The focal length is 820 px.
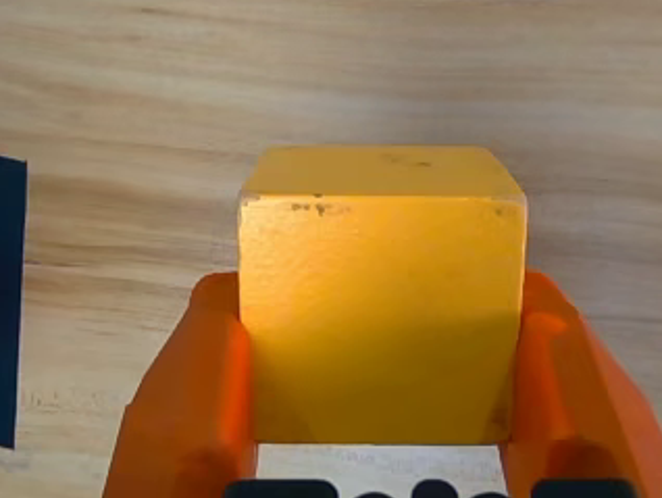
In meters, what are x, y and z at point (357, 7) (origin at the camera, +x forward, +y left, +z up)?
(0.253, -0.008, 0.075)

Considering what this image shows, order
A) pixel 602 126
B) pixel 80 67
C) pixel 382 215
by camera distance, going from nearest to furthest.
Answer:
pixel 382 215
pixel 602 126
pixel 80 67

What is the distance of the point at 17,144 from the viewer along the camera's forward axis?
0.28 meters

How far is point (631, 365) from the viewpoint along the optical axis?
0.25 metres

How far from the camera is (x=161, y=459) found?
3.93 inches

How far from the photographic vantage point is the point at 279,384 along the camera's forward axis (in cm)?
12.8

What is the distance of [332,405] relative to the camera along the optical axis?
0.421ft

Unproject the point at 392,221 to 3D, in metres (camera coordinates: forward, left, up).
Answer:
(0.120, -0.009, 0.004)

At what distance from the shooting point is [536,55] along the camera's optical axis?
0.24 metres

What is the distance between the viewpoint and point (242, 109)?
0.26m

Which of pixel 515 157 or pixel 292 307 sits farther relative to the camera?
pixel 515 157

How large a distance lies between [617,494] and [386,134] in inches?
7.29

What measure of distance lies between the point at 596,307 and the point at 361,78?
0.10 m

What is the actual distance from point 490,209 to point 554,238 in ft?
0.46

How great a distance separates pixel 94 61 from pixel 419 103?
0.353 feet

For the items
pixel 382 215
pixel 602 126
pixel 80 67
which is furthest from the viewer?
pixel 80 67

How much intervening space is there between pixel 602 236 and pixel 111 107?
16.2 cm

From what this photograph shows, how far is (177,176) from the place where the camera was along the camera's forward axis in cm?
26.9

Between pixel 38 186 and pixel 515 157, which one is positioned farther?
pixel 38 186

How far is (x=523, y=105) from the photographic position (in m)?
0.25

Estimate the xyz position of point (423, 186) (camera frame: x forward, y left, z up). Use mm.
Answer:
(125, -14, 9)

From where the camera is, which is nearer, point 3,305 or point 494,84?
point 494,84
